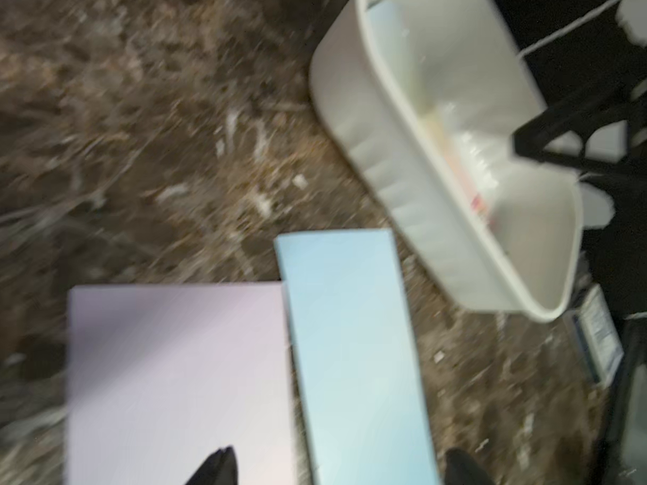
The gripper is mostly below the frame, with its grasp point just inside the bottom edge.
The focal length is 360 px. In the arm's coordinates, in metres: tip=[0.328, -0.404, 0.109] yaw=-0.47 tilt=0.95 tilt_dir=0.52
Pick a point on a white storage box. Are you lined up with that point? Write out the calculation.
White storage box: pixel (388, 184)
Where the gripper would land if it went straight down: (212, 426)
Offset right in the image ≈ 0.095 m
Offset up in the image ≈ 0.133 m
Image right, in the arm's axes = (cos(yaw), sin(yaw)) = (cos(-0.47), sin(-0.47)) = (0.892, -0.453)
Image up, in the arm's axes = (-sin(yaw), cos(yaw)) = (0.453, 0.892)
Move = offset right × image right + offset up × image up = 0.095 × (0.892, -0.453) + 0.133 × (0.453, 0.892) = (0.145, 0.076) m
Goal = tip + move = (0.328, -0.404) + (0.145, 0.076) = (0.473, -0.328) m
Distance to move = √(0.145² + 0.076²) = 0.164 m
Lined up (within 0.02 m)? 0.164 ≥ 0.02, so no
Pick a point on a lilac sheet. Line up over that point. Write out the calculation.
Lilac sheet: pixel (172, 382)
Where the gripper would land if it went straight down: (212, 426)
Offset right in the image ≈ -0.021 m
Offset up in the image ≈ 0.019 m
Image right, in the arm's axes = (cos(yaw), sin(yaw)) = (cos(-0.47), sin(-0.47)) = (0.892, -0.453)
Image up, in the arm's axes = (-sin(yaw), cos(yaw)) = (0.453, 0.892)
Move = offset right × image right + offset up × image up = -0.021 × (0.892, -0.453) + 0.019 × (0.453, 0.892) = (-0.010, 0.026) m
Goal = tip + move = (0.328, -0.404) + (-0.010, 0.026) = (0.318, -0.378) m
Distance to move = √((-0.010)² + 0.026²) = 0.028 m
Lined up before moving (within 0.02 m)? 0.028 ≥ 0.02, so no
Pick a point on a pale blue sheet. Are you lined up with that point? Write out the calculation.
Pale blue sheet: pixel (354, 371)
Where the gripper would land if it went straight down: (212, 426)
Offset right in the image ≈ 0.084 m
Offset up in the image ≈ 0.022 m
Image right, in the arm's axes = (cos(yaw), sin(yaw)) = (cos(-0.47), sin(-0.47)) = (0.892, -0.453)
Image up, in the arm's axes = (-sin(yaw), cos(yaw)) = (0.453, 0.892)
Move = offset right × image right + offset up × image up = 0.084 × (0.892, -0.453) + 0.022 × (0.453, 0.892) = (0.085, -0.018) m
Goal = tip + move = (0.328, -0.404) + (0.085, -0.018) = (0.413, -0.422) m
Distance to move = √(0.085² + (-0.018)²) = 0.087 m
Lined up (within 0.02 m)? 0.087 ≥ 0.02, so no
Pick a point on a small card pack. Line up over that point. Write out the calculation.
Small card pack: pixel (595, 333)
Where the gripper would land if it went straight down: (212, 426)
Offset right in the image ≈ 0.433 m
Offset up in the image ≈ 0.058 m
Image right, in the arm's axes = (cos(yaw), sin(yaw)) = (cos(-0.47), sin(-0.47)) = (0.892, -0.453)
Image up, in the arm's axes = (-sin(yaw), cos(yaw)) = (0.453, 0.892)
Move = offset right × image right + offset up × image up = 0.433 × (0.892, -0.453) + 0.058 × (0.453, 0.892) = (0.413, -0.144) m
Goal = tip + move = (0.328, -0.404) + (0.413, -0.144) = (0.741, -0.548) m
Distance to move = √(0.413² + (-0.144)²) = 0.437 m
Lined up before moving (within 0.02 m)? 0.437 ≥ 0.02, so no
